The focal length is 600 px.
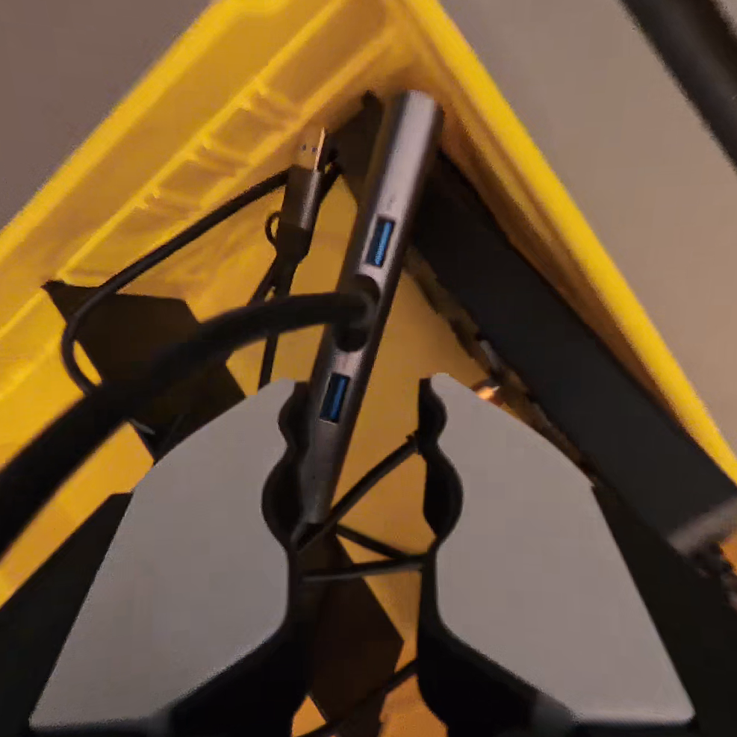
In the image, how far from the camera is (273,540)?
0.084 m

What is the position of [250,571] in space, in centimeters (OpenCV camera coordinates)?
(-1.6, 2.8, 7.9)

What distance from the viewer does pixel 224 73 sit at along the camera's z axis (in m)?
0.173

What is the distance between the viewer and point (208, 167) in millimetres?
199

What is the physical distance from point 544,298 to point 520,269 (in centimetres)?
1.1

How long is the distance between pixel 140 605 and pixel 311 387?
0.078m

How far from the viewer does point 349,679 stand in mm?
212

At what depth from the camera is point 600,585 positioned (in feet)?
0.251

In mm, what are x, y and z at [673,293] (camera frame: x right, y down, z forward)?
(112, -26, 224)

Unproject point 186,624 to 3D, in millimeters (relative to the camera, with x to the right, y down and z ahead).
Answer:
(-22, 32, 71)

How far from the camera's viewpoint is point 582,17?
226mm

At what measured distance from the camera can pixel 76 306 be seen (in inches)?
8.34

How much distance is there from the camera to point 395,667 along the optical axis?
24.1 cm

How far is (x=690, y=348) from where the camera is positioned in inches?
8.81
